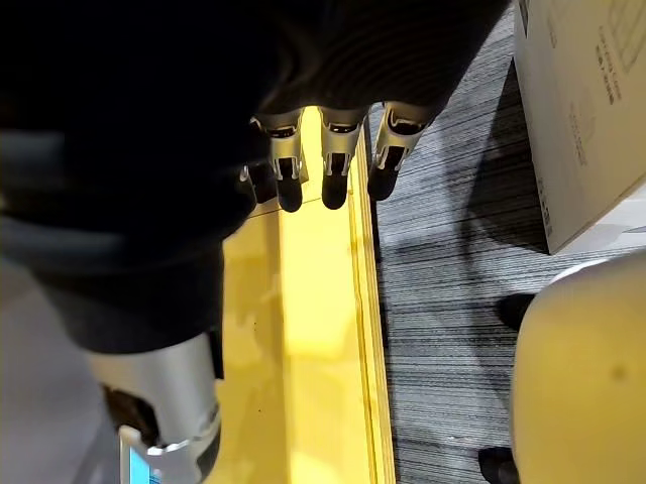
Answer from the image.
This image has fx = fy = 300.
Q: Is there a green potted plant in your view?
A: No, there is no green potted plant in view.
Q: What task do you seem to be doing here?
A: Reaching over a yellow surface
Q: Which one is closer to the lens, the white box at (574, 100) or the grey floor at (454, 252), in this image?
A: the white box
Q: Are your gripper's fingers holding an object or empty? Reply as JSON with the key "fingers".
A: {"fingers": "empty"}
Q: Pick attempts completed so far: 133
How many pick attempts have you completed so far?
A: 133 pick attempts
